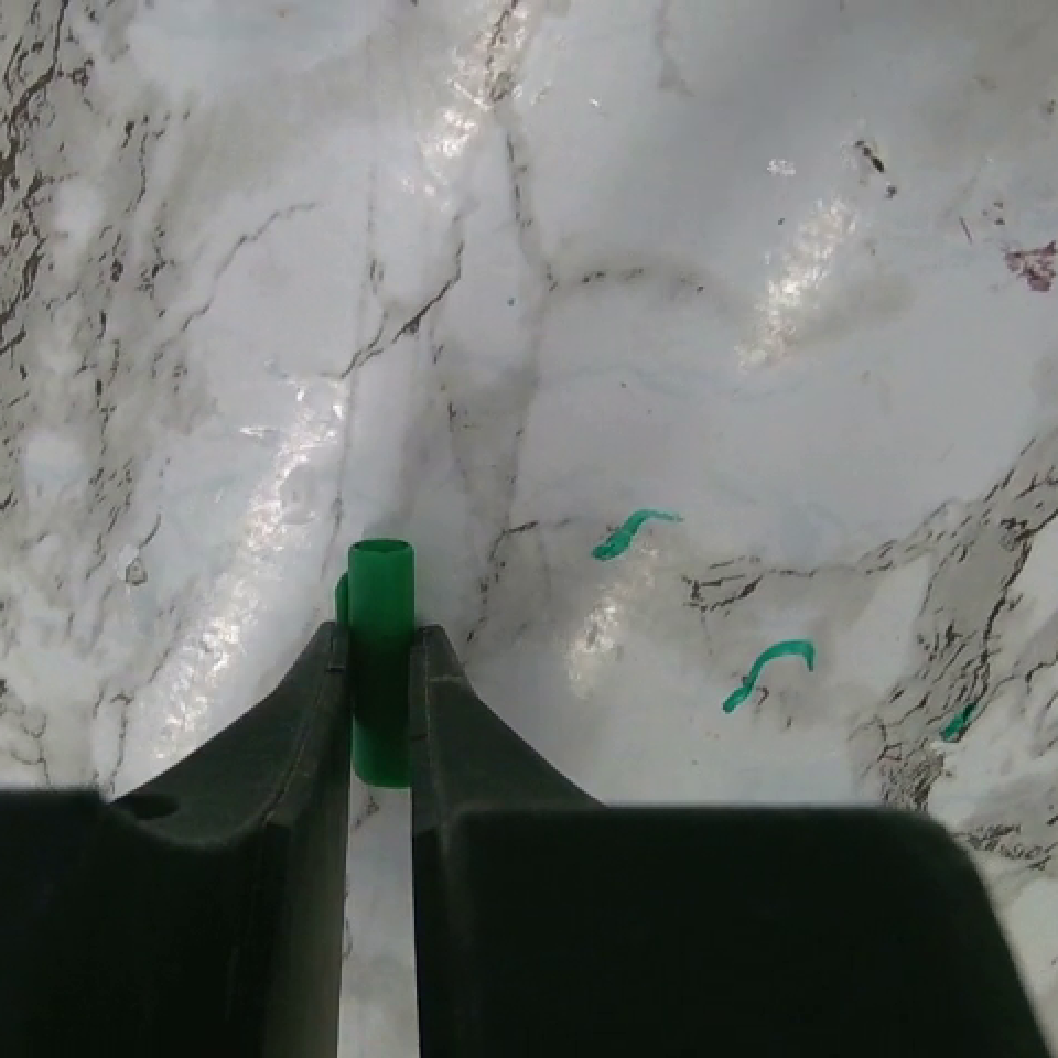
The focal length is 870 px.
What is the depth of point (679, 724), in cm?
15.4
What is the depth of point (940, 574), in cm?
14.5
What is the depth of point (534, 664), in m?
0.15
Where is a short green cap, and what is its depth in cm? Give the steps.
Location: (378, 591)
Endpoints: (376, 538), (376, 785)
Size in pixels = 785 - 538 = 247 px
Physical size ≈ 4.2 cm
Distance = focal length × physical size / size in pixels = 870 × 4.2 / 247 = 14.8 cm
